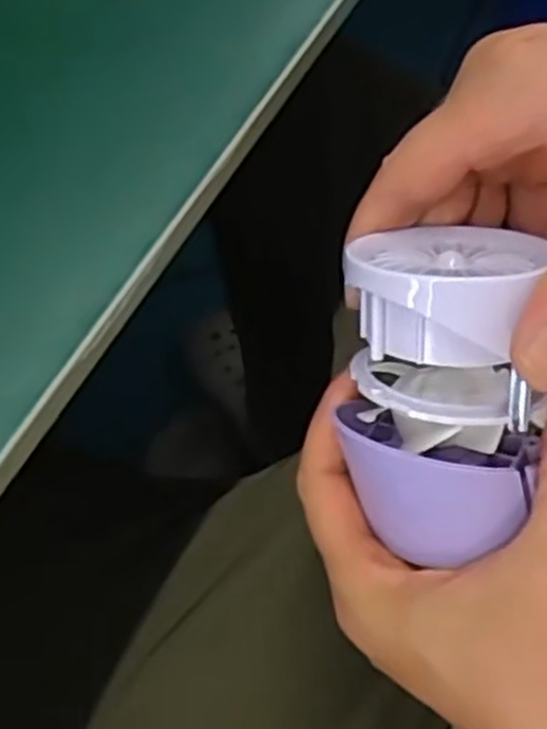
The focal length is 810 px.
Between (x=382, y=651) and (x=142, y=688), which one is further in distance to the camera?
(x=142, y=688)

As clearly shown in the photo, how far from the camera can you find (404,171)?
254 mm

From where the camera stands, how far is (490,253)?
25.6 centimetres

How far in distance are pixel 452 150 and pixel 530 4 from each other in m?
1.249

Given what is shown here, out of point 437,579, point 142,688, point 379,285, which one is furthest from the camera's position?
point 142,688

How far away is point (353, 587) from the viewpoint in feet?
0.874

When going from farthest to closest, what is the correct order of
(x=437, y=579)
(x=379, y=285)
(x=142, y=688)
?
(x=142, y=688) > (x=437, y=579) > (x=379, y=285)

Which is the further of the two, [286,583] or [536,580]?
[286,583]

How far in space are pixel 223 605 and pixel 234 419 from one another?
1.992 feet

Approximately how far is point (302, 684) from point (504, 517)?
0.140 meters

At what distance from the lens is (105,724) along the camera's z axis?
0.353m

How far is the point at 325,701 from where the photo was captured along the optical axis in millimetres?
344

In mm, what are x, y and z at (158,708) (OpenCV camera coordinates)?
(-49, 143, 349)

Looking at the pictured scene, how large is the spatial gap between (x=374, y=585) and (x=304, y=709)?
107mm

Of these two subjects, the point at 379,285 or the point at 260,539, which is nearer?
the point at 379,285

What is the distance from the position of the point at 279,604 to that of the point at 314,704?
40 mm

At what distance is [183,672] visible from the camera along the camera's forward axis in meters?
0.354

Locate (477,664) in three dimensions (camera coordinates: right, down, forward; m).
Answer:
(0.057, 0.084, 0.245)

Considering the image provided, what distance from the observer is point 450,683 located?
0.827 feet

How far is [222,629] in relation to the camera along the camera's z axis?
0.358 m

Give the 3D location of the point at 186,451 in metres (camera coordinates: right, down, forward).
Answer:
(-0.101, 0.098, 0.927)

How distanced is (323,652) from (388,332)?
6.75 inches

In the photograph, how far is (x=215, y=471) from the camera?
3.028 feet
